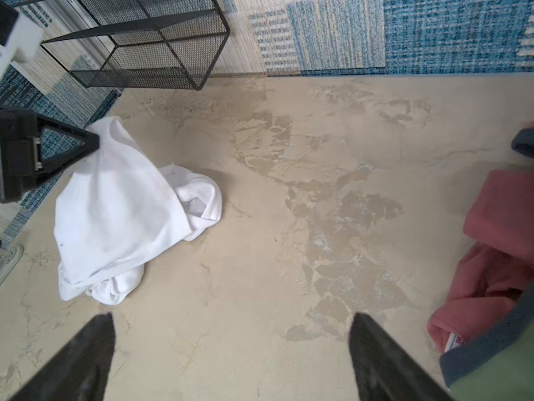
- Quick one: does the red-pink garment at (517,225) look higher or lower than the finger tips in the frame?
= higher
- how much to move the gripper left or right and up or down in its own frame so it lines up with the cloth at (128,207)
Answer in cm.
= 11.5 to the left / 10.9 down
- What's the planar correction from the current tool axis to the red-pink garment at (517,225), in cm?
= 20.6 to the right / 4.5 down
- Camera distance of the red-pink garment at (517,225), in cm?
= 21.2
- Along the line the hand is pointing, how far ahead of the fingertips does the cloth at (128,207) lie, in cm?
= 22.6
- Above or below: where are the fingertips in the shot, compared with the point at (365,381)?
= above
